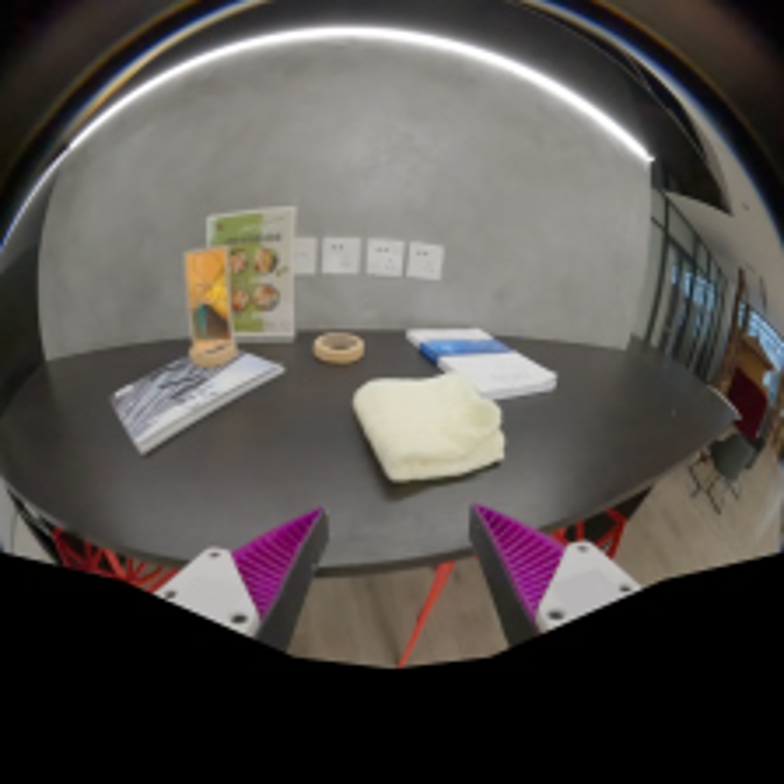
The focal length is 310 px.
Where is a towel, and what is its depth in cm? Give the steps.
Position in the image: (432, 428)
Edge pixels: (364, 433), (500, 418)
Apparent size = √((500 - 364)² + (433 - 418)²) = 137 px
True size ≈ 17.0 cm
Depth = focal length × true size / apparent size = 310 × 17.0 / 137 = 38.5 cm
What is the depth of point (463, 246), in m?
0.706
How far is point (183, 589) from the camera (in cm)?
6.3
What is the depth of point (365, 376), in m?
0.560
